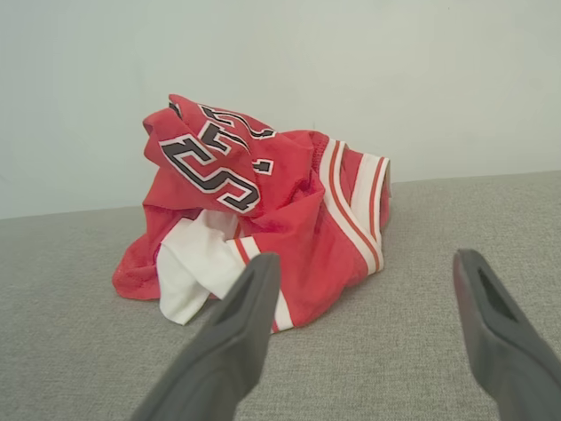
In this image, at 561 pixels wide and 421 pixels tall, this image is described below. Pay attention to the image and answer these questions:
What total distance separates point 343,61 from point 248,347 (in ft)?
1.859

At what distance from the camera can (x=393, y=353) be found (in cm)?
23.3

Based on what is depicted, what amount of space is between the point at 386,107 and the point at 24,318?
0.470m

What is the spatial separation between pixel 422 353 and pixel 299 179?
145mm

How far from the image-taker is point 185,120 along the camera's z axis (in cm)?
29.5

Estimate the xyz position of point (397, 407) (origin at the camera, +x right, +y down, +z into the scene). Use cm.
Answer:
(5.7, 9.9, 20.3)

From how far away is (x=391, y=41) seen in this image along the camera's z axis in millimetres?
570

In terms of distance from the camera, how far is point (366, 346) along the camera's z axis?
24.3 cm

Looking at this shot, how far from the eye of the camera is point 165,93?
27.45 inches

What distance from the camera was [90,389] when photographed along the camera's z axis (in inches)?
10.86

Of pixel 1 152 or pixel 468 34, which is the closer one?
pixel 468 34

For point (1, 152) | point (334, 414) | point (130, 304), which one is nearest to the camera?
point (334, 414)

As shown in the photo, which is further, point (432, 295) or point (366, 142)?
point (366, 142)

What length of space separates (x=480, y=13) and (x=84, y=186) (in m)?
0.665

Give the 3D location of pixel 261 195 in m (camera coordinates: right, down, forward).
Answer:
(-0.012, -0.010, 0.315)

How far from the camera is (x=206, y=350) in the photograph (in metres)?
0.084

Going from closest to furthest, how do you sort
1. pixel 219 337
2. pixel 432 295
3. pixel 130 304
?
pixel 219 337 < pixel 432 295 < pixel 130 304

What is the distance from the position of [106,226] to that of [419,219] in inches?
13.30

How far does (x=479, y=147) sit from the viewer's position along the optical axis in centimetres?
58.1

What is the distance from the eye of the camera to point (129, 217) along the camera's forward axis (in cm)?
53.4

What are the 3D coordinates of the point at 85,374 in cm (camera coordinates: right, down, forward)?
(-11.7, 10.1, 28.8)

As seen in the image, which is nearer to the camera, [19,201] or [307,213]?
[307,213]

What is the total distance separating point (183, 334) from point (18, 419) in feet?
0.321
